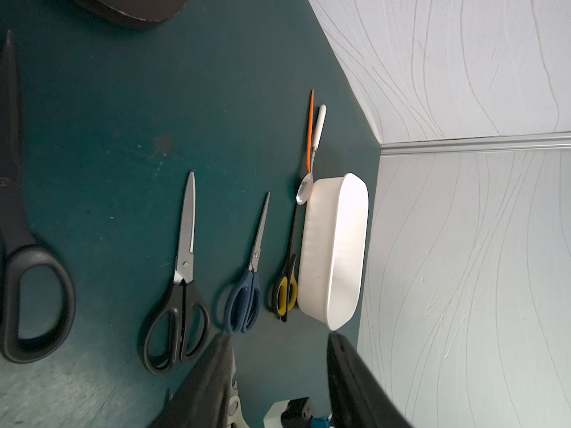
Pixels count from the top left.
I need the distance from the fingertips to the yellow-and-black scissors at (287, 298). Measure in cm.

28.3 centimeters.

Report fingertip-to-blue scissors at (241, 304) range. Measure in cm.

20.7 centimeters.

